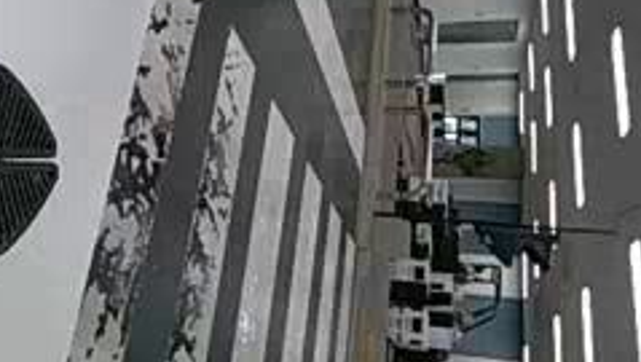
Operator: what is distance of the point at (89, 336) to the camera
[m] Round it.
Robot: 1.71 m
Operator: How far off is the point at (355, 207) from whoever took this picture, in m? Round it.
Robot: 6.47 m
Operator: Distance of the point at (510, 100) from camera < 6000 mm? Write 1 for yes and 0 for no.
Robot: 0
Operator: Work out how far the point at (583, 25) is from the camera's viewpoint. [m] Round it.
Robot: 7.93 m
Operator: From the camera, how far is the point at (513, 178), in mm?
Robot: 12557 mm
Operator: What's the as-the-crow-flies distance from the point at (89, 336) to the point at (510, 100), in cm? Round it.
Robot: 1098 cm
